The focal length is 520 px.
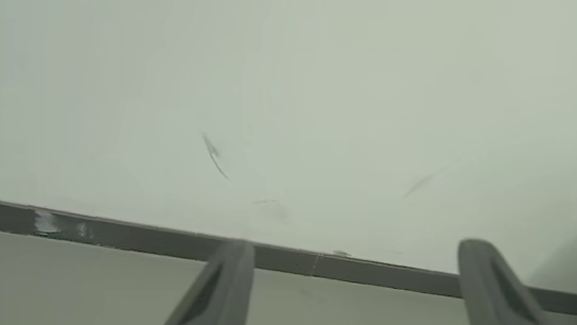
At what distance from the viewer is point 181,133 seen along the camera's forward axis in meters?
0.620

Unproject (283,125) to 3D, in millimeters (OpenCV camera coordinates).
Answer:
(-5, -40, 608)

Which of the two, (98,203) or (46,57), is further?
(98,203)

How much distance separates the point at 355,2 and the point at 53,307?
46.7cm

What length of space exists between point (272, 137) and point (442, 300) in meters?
0.366

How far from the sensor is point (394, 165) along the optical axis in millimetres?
633

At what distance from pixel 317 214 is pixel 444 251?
196 mm

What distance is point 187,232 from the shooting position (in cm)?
71.2

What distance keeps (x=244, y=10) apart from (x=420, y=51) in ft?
0.610

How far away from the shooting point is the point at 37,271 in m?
0.641

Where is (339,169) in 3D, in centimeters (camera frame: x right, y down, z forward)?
(6.4, 1.1, 64.2)

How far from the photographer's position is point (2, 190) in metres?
0.680

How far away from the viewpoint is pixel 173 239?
2.330 ft

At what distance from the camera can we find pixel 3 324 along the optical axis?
1.900 feet

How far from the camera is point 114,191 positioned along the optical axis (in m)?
0.675

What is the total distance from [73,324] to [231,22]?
0.370 metres

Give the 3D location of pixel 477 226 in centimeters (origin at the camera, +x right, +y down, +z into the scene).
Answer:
(26.2, 9.1, 68.7)

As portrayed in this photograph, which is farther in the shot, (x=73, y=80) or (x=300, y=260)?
(x=300, y=260)

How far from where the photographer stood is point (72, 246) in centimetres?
68.0

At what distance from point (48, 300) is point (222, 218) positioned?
21.7 centimetres
